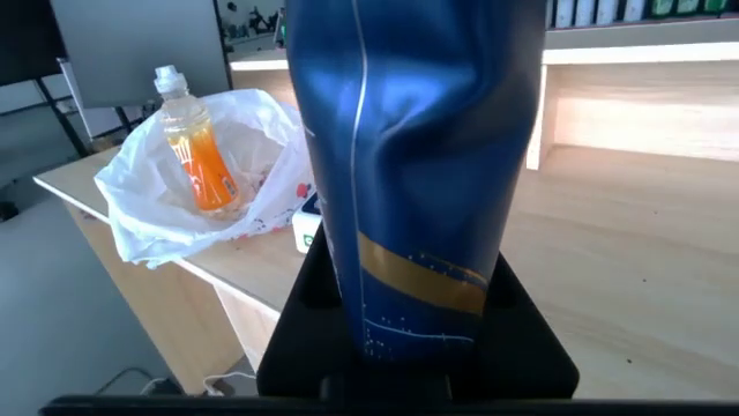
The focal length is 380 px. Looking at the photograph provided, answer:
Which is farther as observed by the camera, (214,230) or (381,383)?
(214,230)

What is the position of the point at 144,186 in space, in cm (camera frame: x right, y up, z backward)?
(-33.9, 3.5, -56.6)

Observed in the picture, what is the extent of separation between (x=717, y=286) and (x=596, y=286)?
100mm

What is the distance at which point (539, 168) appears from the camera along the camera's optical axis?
0.568m

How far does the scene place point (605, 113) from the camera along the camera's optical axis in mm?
550

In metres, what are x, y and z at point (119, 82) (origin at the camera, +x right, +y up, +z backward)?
(-0.717, 0.366, -1.070)

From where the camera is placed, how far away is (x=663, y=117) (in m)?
0.508

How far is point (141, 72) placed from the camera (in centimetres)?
103.9

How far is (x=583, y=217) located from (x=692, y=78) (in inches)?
8.96

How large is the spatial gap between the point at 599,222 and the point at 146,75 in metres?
1.144

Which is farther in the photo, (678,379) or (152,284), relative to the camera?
(152,284)

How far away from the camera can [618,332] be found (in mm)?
323

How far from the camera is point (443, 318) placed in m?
0.063

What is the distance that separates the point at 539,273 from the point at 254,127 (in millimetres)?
509

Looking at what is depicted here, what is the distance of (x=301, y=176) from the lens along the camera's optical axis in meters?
0.551

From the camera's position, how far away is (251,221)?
493mm

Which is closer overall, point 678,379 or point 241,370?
point 678,379
